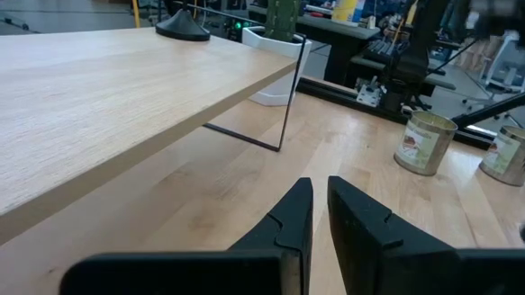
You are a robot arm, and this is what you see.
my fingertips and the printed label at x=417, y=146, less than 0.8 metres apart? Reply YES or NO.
YES
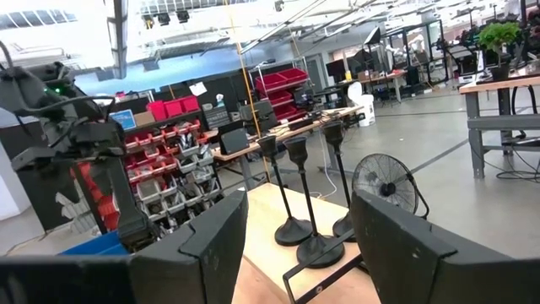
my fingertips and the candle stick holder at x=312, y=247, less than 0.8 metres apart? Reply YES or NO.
YES
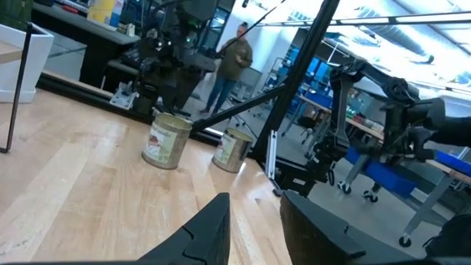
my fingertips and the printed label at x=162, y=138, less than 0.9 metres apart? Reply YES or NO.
YES
